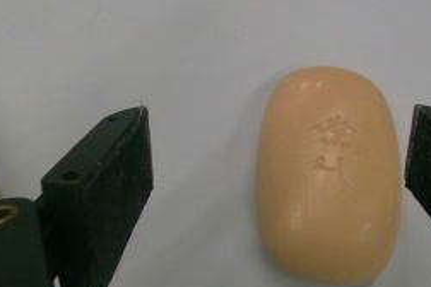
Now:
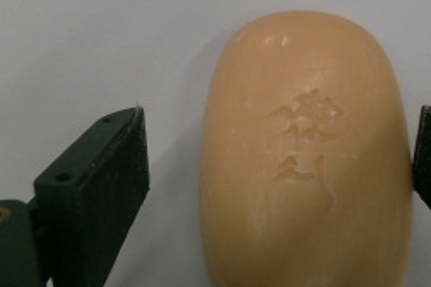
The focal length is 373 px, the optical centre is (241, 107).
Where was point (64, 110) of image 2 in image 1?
[156, 124]
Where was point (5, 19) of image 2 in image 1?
[117, 59]
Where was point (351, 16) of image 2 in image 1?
[364, 75]
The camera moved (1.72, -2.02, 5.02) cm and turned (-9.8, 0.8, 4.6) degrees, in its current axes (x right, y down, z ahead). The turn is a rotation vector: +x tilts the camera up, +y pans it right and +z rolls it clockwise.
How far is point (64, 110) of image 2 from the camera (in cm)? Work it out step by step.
Match in image 1: (156, 124)
Lens distortion: small
With the camera's turn undone = (156, 124) rotated by (9.8, -0.8, -4.6) degrees = (149, 67)
Shift in x = 149 - 64 = 85 px
Pixels from centre = 149 - 241 = -92 px
Depth = (focal length * move right - pixels from centre * move ahead) / shift = (373 * 1.72 - (-92) * 5.02) / 85 = (641.56 - (-461.84)) / 85 = 1103.4 / 85 = 13.0 cm
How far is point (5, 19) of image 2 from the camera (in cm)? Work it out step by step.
Match in image 1: (117, 59)
Lens distortion: small
With the camera's turn undone = (117, 59) rotated by (9.8, -0.8, -4.6) degrees = (100, 3)
Shift in x = 100 - 5 = 95 px
Pixels from centre = 100 - 241 = -141 px
Depth = (focal length * move right - pixels from centre * move ahead) / shift = (373 * 1.72 - (-141) * 5.02) / 95 = (641.56 - (-707.82)) / 95 = 1349.38 / 95 = 14.2 cm
